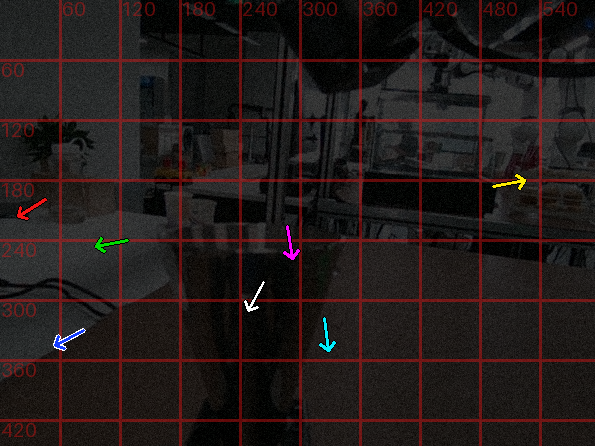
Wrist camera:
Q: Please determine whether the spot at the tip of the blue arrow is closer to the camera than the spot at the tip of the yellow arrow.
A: Yes.
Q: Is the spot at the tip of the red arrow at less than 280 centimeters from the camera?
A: Yes.
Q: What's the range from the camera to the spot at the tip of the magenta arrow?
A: Roughly 10.4 centimeters.
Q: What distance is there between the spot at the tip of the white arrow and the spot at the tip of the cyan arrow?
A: Roughly 56.3 centimeters.
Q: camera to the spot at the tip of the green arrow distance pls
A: Roughly 107.0 centimeters.
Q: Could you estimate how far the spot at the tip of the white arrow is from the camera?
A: Roughly 10.5 centimeters.
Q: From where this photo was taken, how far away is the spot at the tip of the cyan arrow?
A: Roughly 64.6 centimeters.
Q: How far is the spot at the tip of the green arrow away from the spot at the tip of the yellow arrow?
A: Roughly 168.9 centimeters.
